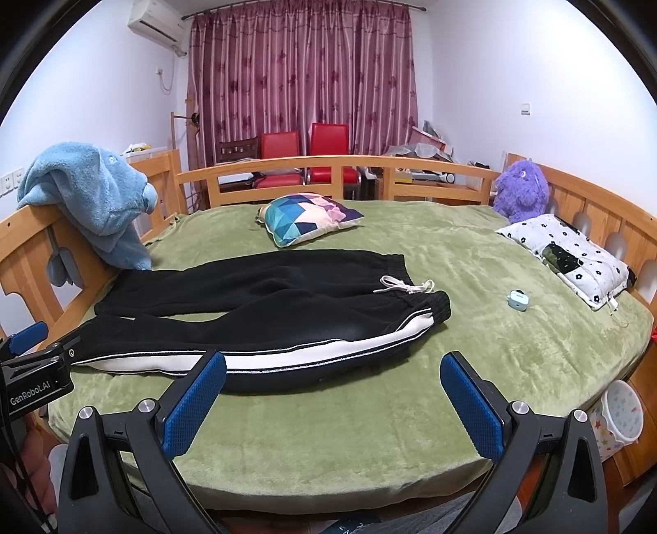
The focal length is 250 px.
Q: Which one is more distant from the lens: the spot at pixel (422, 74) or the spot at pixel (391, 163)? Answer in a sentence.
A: Of the spot at pixel (422, 74) and the spot at pixel (391, 163), the camera is farther from the spot at pixel (422, 74).
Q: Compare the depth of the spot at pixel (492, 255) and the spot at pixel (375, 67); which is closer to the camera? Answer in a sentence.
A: Comparing how far the spot at pixel (492, 255) and the spot at pixel (375, 67) are from the camera, the nearer is the spot at pixel (492, 255).
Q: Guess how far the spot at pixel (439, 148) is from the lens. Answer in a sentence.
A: Along the camera's viewing axis, the spot at pixel (439, 148) is 1.99 meters out.
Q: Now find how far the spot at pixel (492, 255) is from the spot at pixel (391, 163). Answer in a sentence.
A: The direct distance between the spot at pixel (391, 163) and the spot at pixel (492, 255) works out to 0.69 meters.
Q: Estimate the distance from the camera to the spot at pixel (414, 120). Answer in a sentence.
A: The z-distance from the camera to the spot at pixel (414, 120) is 2.23 meters.
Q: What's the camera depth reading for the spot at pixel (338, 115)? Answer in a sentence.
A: The camera is separated from the spot at pixel (338, 115) by 2.13 meters.
